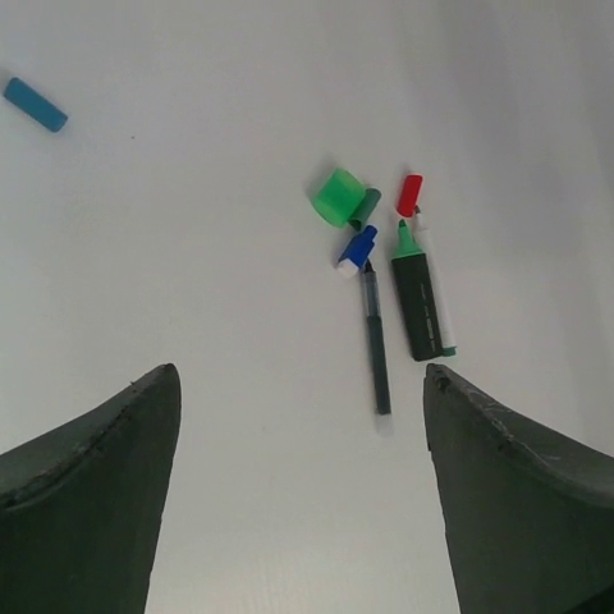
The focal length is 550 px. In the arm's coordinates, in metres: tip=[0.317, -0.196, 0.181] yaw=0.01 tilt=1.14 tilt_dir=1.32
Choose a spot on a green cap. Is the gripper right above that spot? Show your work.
Green cap: pixel (339, 197)
Where the gripper would land: (152, 395)
Error right in the picture ≈ 0.113 m
Error up in the picture ≈ 0.130 m
Picture right, in the arm's axes = (cos(yaw), sin(yaw)) = (cos(0.01), sin(0.01)) = (1.000, 0.010)
Picture up, in the arm's axes = (-sin(yaw), cos(yaw)) = (-0.010, 1.000)
Move = error right × picture right + error up × picture up = 0.113 × (1.000, 0.010) + 0.130 × (-0.010, 1.000) = (0.112, 0.131) m
New position = tip + move = (0.317, -0.196) + (0.112, 0.131) = (0.429, -0.065) m
Length of the move = √(0.112² + 0.131²) = 0.172 m
Lined up (within 0.02 m)? 0.172 ≥ 0.02, so no
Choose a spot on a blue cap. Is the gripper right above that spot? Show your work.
Blue cap: pixel (354, 255)
Where the gripper would land: (152, 395)
Error right in the picture ≈ 0.124 m
Error up in the picture ≈ 0.092 m
Picture right, in the arm's axes = (cos(yaw), sin(yaw)) = (cos(0.01), sin(0.01)) = (1.000, 0.010)
Picture up, in the arm's axes = (-sin(yaw), cos(yaw)) = (-0.010, 1.000)
Move = error right × picture right + error up × picture up = 0.124 × (1.000, 0.010) + 0.092 × (-0.010, 1.000) = (0.123, 0.093) m
New position = tip + move = (0.317, -0.196) + (0.123, 0.093) = (0.440, -0.103) m
Length of the move = √(0.123² + 0.093²) = 0.154 m
Lined up (within 0.02 m)? 0.154 ≥ 0.02, so no
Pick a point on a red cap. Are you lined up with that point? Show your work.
Red cap: pixel (411, 184)
Where the gripper would land: (152, 395)
Error right in the picture ≈ 0.176 m
Error up in the picture ≈ 0.152 m
Picture right, in the arm's axes = (cos(yaw), sin(yaw)) = (cos(0.01), sin(0.01)) = (1.000, 0.010)
Picture up, in the arm's axes = (-sin(yaw), cos(yaw)) = (-0.010, 1.000)
Move = error right × picture right + error up × picture up = 0.176 × (1.000, 0.010) + 0.152 × (-0.010, 1.000) = (0.174, 0.154) m
New position = tip + move = (0.317, -0.196) + (0.174, 0.154) = (0.491, -0.042) m
Length of the move = √(0.174² + 0.154²) = 0.232 m
Lined up (within 0.02 m)? 0.232 ≥ 0.02, so no
